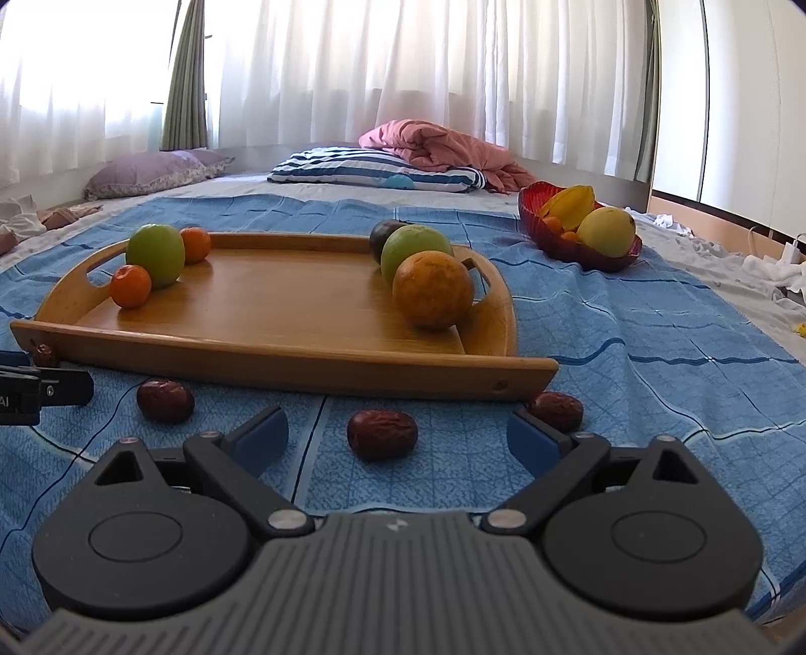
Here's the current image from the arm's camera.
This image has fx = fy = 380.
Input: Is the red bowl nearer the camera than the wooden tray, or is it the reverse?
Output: the wooden tray
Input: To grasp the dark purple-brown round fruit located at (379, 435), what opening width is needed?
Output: 29 millimeters
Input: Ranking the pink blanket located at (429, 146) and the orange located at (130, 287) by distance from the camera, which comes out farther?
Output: the pink blanket
